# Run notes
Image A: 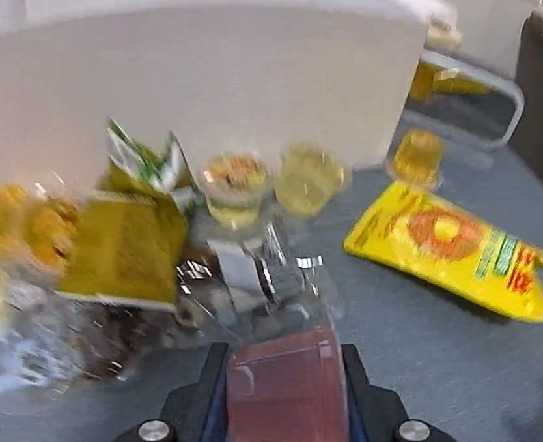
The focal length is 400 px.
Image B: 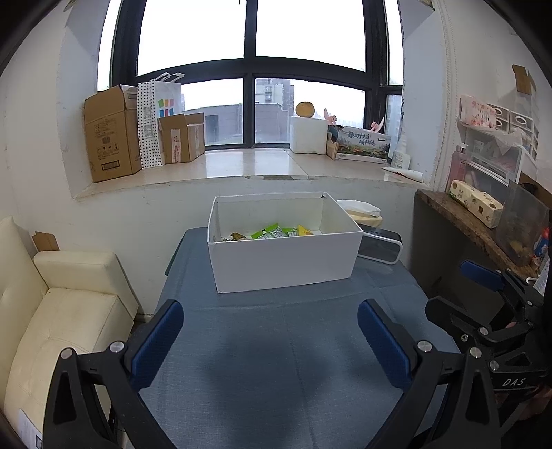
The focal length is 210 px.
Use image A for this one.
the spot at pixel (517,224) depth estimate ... 27.2 cm.
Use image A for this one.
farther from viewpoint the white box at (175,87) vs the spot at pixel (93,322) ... The white box at (175,87).
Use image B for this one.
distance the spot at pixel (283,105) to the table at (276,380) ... 118.9 cm.
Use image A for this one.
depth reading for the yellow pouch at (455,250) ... 21.5 cm.
